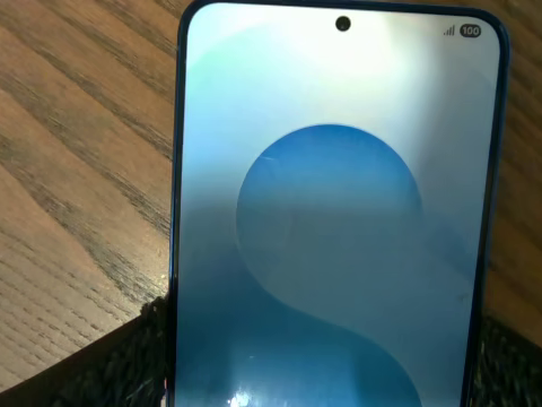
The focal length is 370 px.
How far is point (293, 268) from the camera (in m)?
0.084
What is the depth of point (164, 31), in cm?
9.0
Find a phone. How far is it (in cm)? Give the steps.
Position in the image: (339, 94)
Endpoints: (173, 200), (491, 212)
Apparent span = √((491 - 173)² + (212 - 200)²) = 318 px
Real span ≈ 7.2 cm
Depth = focal length · real span / apparent span = 370 · 7.2 / 318 = 8.4 cm
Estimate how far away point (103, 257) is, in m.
0.096
